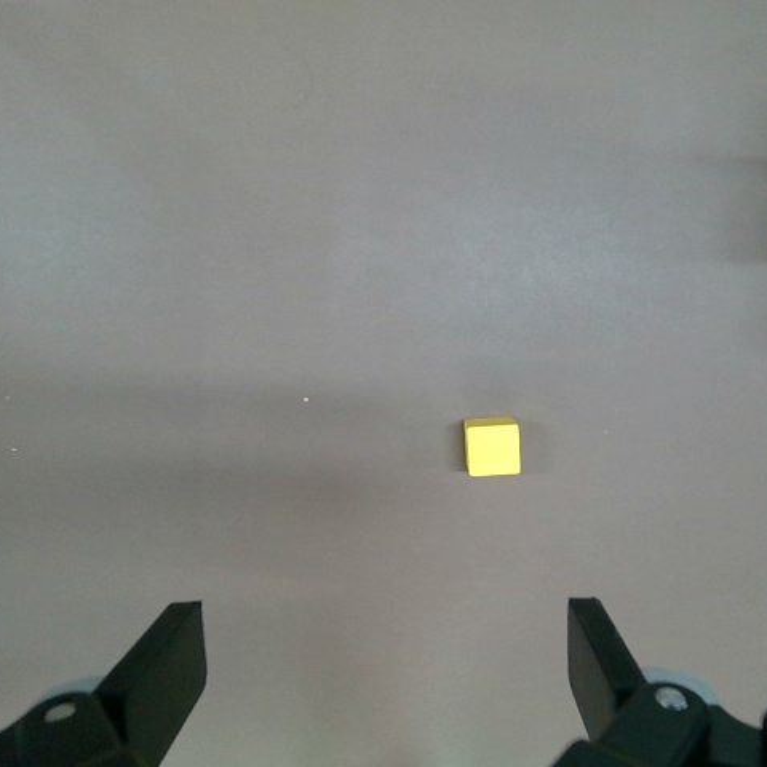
How far ahead of the fingertips is the block, measured along the gripper's pointing direction in millimeters? No need to be exact.
434 millimetres.

For alignment with the block, is a rightward move of the end effector required? Write 1 for yes and 0 for no.
1

